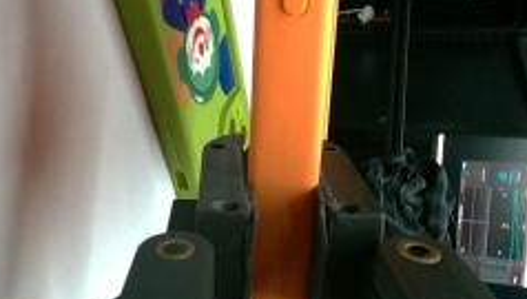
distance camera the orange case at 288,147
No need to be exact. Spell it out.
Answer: Three inches.
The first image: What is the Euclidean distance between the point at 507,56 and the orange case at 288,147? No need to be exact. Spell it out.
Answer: Fifty-eight inches.
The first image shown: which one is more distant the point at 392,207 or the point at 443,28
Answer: The point at 443,28.
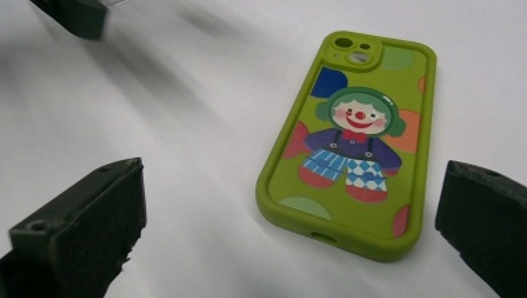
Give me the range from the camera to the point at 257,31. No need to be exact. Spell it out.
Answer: Ten inches.
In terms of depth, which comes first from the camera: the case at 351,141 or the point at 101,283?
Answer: The point at 101,283.
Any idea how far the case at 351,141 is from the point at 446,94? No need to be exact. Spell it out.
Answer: Three inches.
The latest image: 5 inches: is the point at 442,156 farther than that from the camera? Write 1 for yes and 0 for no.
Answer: 1
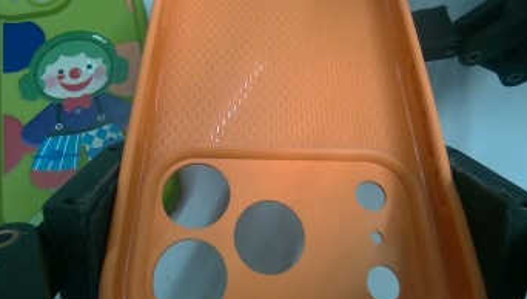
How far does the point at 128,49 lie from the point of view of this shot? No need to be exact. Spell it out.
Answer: Six inches.
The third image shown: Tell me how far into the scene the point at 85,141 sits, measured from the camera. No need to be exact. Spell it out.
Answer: Six inches.
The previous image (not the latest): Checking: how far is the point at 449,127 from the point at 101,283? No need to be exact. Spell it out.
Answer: Seven inches.
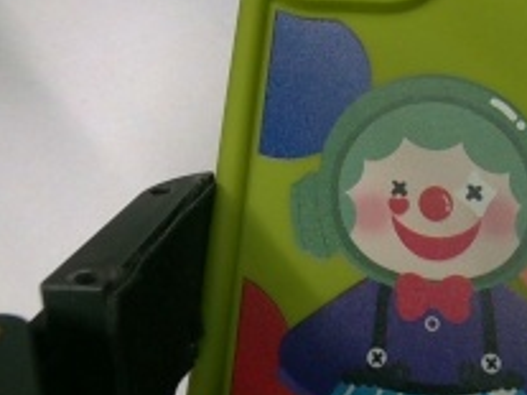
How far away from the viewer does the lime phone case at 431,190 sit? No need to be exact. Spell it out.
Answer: Three inches.
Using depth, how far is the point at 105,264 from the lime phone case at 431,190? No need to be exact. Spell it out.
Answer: Two inches.
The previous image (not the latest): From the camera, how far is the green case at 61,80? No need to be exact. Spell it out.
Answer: Six inches.
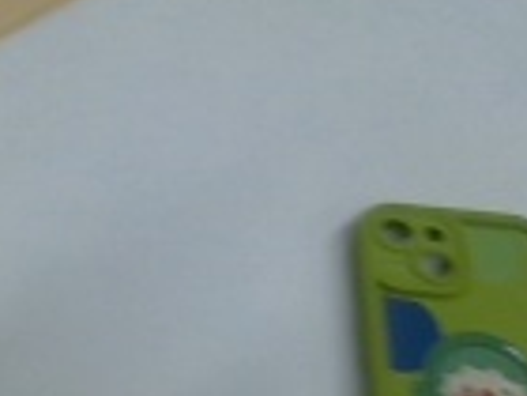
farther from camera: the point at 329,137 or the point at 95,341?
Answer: The point at 329,137.
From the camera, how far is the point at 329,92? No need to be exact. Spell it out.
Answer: Fourteen inches.
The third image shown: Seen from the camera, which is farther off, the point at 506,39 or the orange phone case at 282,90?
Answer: The point at 506,39.
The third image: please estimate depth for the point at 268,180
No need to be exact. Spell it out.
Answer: Three inches.
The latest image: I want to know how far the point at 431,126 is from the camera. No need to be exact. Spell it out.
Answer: Fourteen inches.
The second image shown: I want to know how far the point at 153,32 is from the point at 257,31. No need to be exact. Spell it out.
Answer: Four inches.
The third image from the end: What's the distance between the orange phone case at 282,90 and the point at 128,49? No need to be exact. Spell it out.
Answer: Four inches.
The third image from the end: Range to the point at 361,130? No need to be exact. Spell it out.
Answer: Three inches.
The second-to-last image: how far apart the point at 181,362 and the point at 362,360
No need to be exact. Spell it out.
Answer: One inch.
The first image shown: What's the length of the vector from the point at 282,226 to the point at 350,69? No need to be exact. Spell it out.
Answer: Fifty-six inches.
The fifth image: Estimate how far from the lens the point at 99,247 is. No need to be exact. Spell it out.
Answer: Twelve inches.
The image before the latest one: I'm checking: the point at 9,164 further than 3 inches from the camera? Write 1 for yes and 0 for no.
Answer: 1
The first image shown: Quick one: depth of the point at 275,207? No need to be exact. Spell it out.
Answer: Three inches.
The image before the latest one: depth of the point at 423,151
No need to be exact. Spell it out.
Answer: Three inches.
